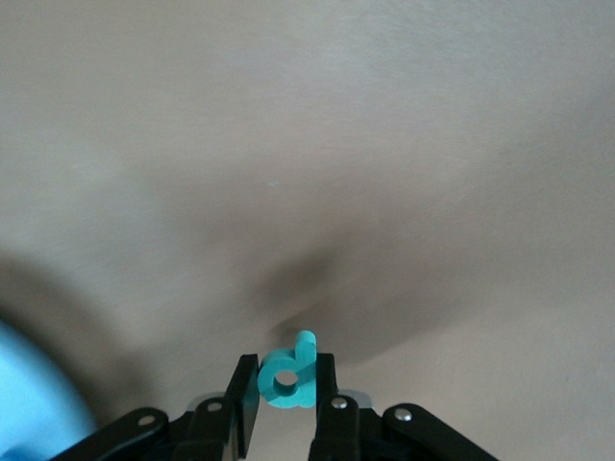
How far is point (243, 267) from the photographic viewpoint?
16.2cm

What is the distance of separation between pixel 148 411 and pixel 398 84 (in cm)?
14.1

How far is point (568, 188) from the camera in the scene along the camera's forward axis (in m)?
0.15

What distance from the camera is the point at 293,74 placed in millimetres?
139

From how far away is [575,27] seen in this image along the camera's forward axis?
5.30 inches

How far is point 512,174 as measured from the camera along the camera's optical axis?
0.15m

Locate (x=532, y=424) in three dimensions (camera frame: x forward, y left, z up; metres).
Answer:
(0.185, -0.112, -0.096)

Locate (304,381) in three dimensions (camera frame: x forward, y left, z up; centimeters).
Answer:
(14.8, 0.3, -5.9)

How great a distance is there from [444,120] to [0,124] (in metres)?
0.17

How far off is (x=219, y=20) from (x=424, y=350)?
0.531 ft

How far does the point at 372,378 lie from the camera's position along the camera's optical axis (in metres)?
0.18

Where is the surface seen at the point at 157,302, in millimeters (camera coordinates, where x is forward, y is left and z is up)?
(166, 69, -30)

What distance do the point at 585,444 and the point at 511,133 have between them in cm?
16.4

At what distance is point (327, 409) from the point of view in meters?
0.12

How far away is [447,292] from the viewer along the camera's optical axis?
0.16 meters

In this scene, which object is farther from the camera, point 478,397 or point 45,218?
point 478,397

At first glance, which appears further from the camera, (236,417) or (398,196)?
(398,196)

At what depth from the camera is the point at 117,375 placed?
177 millimetres

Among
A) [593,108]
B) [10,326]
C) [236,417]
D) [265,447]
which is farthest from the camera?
[265,447]

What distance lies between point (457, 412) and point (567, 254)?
3.59 inches

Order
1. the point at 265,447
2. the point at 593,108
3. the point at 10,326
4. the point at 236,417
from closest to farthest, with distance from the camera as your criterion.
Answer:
the point at 236,417
the point at 593,108
the point at 10,326
the point at 265,447

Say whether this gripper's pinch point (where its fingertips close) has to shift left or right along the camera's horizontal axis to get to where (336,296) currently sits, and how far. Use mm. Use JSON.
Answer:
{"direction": "right", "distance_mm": 22}

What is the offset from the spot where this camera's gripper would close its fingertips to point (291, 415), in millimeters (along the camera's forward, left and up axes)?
(19, -1, -27)

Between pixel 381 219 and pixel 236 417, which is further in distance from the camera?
pixel 381 219

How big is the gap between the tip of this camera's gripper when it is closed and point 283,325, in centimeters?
2.2

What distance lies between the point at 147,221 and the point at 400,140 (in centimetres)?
10.9

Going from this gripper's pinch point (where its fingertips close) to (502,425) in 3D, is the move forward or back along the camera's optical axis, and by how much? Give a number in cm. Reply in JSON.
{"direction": "forward", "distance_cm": 2.1}
